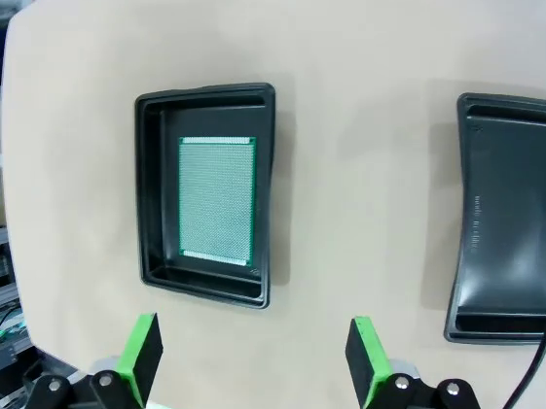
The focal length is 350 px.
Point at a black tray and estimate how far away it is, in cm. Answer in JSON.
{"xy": [226, 120], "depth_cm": 30.7}
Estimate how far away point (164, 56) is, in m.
0.321
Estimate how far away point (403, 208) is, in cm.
26.3
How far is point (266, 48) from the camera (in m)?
0.281
